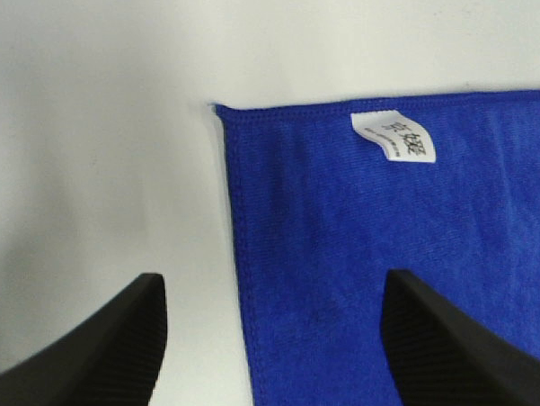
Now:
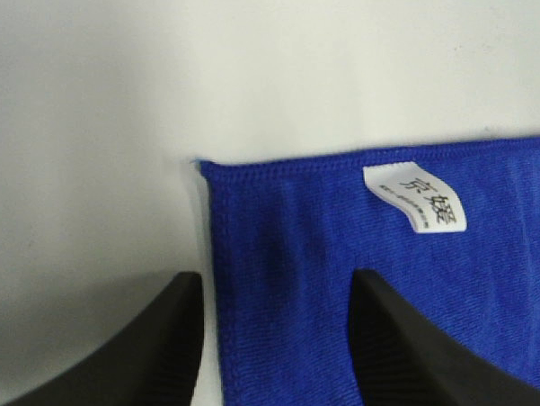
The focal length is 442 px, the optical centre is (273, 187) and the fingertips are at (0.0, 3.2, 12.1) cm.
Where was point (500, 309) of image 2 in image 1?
[481, 242]
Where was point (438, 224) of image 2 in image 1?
[408, 154]
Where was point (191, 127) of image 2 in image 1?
[207, 78]
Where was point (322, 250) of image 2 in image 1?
[317, 181]
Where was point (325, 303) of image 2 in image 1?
[320, 224]
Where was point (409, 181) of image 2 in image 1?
[389, 124]
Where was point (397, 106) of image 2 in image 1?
[381, 64]
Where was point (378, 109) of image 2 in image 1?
[364, 66]
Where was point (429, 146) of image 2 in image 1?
[409, 97]
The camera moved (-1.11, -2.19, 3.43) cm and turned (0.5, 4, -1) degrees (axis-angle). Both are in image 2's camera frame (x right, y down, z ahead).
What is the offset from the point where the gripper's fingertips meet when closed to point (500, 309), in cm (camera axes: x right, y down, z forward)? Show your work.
Same point in image 1: (481, 242)
Lens distortion: small
Corrected for the turn = (481, 242) rotated by (-0.5, -4, 1) degrees = (444, 248)
Parallax in y = 248 − 309 = -61 px
Pixels from centre = 248 − 187 = 61 px
Depth = (focal length × move down − pixels from centre × move ahead) ÷ parallax = (442 × (-2.19) − 61 × 3.43) ÷ (-61) = (-967.98 − 209.23) ÷ (-61) = -1177.21 ÷ (-61) = 19.3 cm
Right of the camera ≈ 9.8 cm
Down from the camera ≈ 5.2 cm
Offset = (right, down, depth) − fingertips = (9.8, 5.2, 19.3) − (0.0, 3.2, 12.1) = (9.8, 2.0, 7.2) cm
Is that point where the fingertips would close? no
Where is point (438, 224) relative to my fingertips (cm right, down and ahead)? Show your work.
Same point in image 1: (408, 154)
Lens distortion: small
Corrected for the turn = (408, 154) rotated by (-0.5, -4, 1) degrees = (375, 161)
Parallax in x = 375 − 438 = -63 px
Pixels from centre = 375 − 273 = 102 px
Depth = (focal length × move right − pixels from centre × move ahead) ÷ parallax = (442 × (-1.11) − 102 × 3.43) ÷ (-63) = (-490.62 − 349.86) ÷ (-63) = -840.48 ÷ (-63) = 13.3 cm
Right of the camera = (x − centre x) × depth ÷ focal length = (438 − 273) × 13.3 ÷ 442 = 5.0 cm
Down from the camera = (y − centre y) × depth ÷ focal length = (224 − 187) × 13.3 ÷ 442 = 1.1 cm
Offset = (right, down, depth) − fingertips = (5.0, 1.1, 13.3) − (0.0, 3.2, 12.1) = (5.0, -2.1, 1.2) cm
Is that point where the fingertips would close? no
